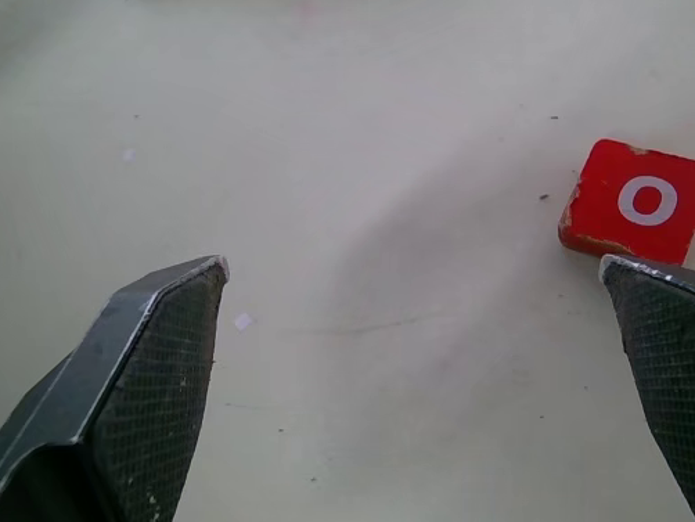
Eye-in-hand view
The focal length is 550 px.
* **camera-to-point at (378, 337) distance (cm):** 15
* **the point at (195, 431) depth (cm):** 8
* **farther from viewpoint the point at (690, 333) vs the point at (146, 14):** point at (146, 14)
